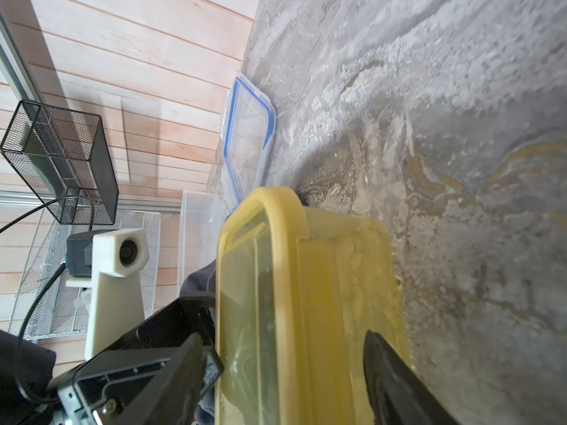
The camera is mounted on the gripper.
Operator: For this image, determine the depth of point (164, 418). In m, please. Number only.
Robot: 0.068
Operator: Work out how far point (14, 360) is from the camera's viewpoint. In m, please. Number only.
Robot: 0.179
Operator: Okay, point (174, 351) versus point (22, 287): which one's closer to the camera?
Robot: point (174, 351)
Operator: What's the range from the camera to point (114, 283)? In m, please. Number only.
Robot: 0.197
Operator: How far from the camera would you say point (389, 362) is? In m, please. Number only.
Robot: 0.076
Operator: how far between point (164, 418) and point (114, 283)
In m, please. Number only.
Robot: 0.163
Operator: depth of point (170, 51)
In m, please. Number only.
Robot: 0.484
